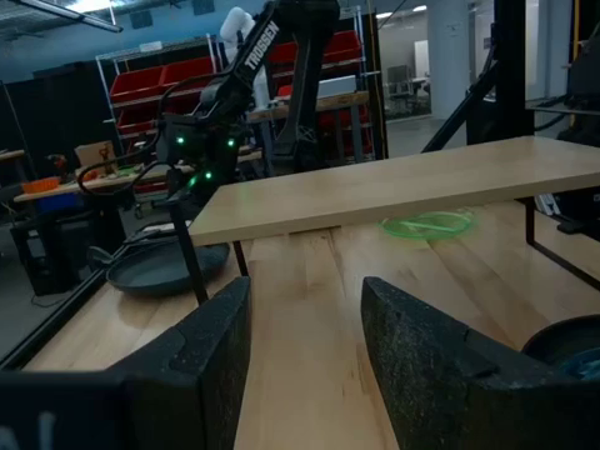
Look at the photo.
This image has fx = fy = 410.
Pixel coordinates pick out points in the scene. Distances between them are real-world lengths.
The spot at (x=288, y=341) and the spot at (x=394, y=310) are 14.6 inches apart.
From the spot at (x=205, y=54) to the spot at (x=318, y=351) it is 164.1 inches.
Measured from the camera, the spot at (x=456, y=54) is 146.6 inches away.
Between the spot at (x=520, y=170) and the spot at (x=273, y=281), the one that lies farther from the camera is the spot at (x=273, y=281).
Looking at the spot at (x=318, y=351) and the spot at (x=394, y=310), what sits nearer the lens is the spot at (x=394, y=310).
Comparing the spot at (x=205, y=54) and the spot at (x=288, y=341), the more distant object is the spot at (x=205, y=54).
